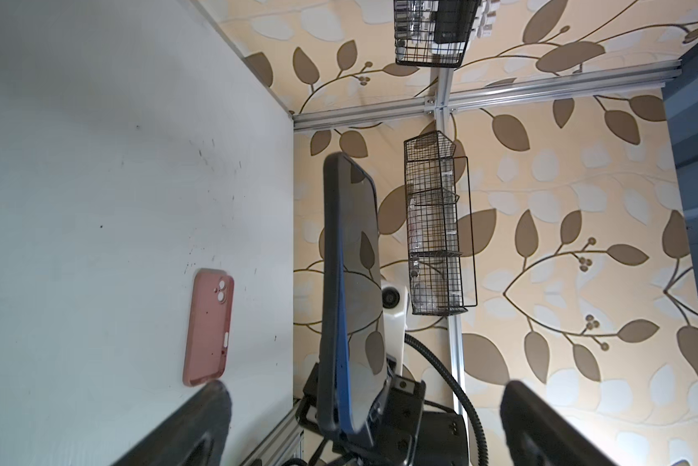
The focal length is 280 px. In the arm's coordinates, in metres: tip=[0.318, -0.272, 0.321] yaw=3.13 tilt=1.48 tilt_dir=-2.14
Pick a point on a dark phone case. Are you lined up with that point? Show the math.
Dark phone case: pixel (332, 268)
Where the gripper would land if it went straight down: left of the picture
Offset right in the picture ~ 0.027 m
Offset up in the picture ~ 0.060 m
Picture right, in the arm's axes = (cos(yaw), sin(yaw)) = (cos(3.13), sin(3.13)) = (-1.000, 0.012)
Picture up, in the arm's axes = (-sin(yaw), cos(yaw)) = (-0.012, -1.000)
Move = offset right * picture right + offset up * picture up = 0.027 * (-1.000, 0.012) + 0.060 * (-0.012, -1.000) = (-0.028, -0.060) m
Goal = tip + move = (0.318, -0.272) + (-0.028, -0.060) = (0.290, -0.332) m
Distance to move = sqrt((-0.028)**2 + (-0.060)**2) = 0.066 m
Lined up (within 0.02 m)? 0.066 >= 0.02, so no
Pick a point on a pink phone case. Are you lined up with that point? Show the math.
Pink phone case: pixel (205, 349)
Where the gripper would land if it went straight down: left of the picture
Offset right in the picture ~ 0.286 m
Offset up in the picture ~ 0.079 m
Picture right, in the arm's axes = (cos(yaw), sin(yaw)) = (cos(3.13), sin(3.13)) = (-1.000, 0.012)
Picture up, in the arm's axes = (-sin(yaw), cos(yaw)) = (-0.012, -1.000)
Move = offset right * picture right + offset up * picture up = 0.286 * (-1.000, 0.012) + 0.079 * (-0.012, -1.000) = (-0.287, -0.076) m
Goal = tip + move = (0.318, -0.272) + (-0.287, -0.076) = (0.031, -0.348) m
Distance to move = sqrt((-0.287)**2 + (-0.076)**2) = 0.297 m
Lined up (within 0.02 m)? 0.297 >= 0.02, so no
